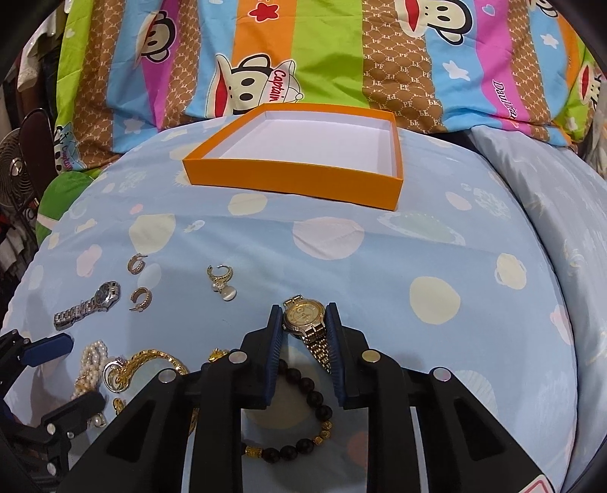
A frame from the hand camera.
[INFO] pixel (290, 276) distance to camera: 14.6cm
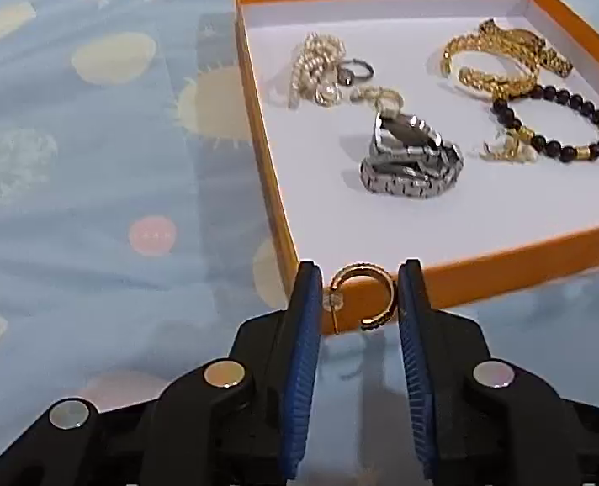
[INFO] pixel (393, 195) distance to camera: 21.6cm
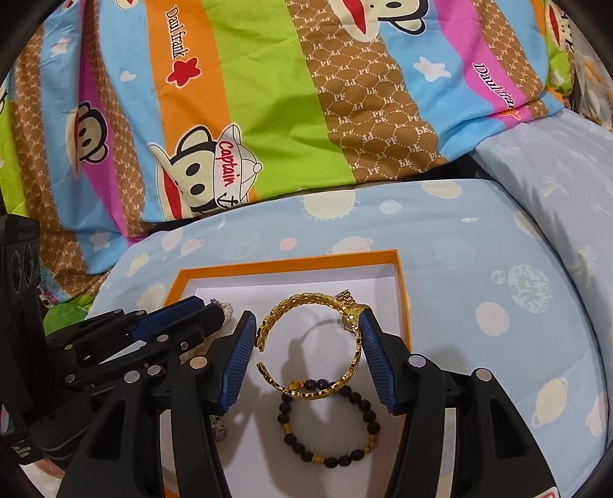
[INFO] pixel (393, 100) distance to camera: 28.8cm
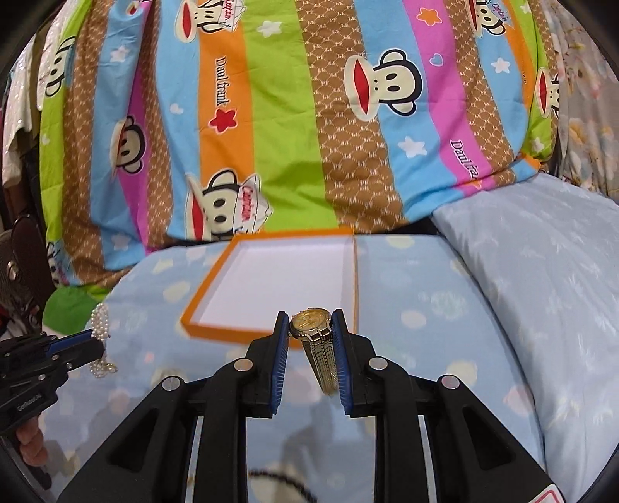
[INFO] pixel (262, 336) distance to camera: 23.6cm
